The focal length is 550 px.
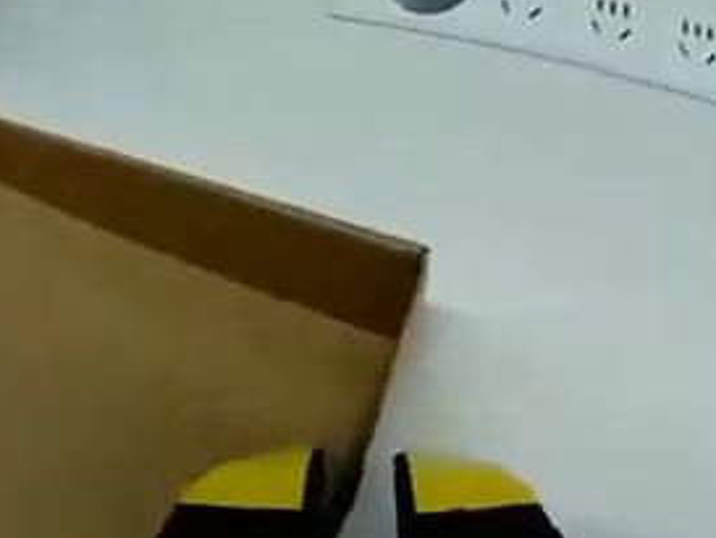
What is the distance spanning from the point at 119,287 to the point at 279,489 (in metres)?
0.138

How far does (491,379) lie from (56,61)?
0.981ft

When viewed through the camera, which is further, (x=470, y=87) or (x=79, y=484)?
(x=470, y=87)

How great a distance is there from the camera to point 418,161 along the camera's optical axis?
214 mm

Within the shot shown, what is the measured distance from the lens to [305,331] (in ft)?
0.606

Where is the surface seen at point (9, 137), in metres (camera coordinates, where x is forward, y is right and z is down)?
(0.210, -0.159, -0.055)

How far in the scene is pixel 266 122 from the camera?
23.4 cm

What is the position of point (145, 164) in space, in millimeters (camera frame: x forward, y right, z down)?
(181, -74, -36)

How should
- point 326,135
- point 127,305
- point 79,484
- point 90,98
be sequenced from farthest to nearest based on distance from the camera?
point 90,98 > point 326,135 > point 127,305 > point 79,484

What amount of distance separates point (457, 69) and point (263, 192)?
3.84 inches

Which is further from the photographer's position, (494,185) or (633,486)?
(494,185)

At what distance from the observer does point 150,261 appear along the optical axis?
0.207m

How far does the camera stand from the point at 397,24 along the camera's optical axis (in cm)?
23.4

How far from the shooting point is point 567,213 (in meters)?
0.194

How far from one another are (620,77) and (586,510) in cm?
17.0

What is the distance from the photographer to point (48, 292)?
0.205 m

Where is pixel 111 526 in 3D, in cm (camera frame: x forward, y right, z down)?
(15.3, -7.9, 8.5)

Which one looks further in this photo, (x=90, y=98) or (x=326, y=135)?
(x=90, y=98)

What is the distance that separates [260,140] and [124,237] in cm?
7.2

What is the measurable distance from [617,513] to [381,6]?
0.773ft

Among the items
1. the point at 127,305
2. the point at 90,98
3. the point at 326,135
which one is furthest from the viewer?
the point at 90,98

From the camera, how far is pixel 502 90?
214 millimetres

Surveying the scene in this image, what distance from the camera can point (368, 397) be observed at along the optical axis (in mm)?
170
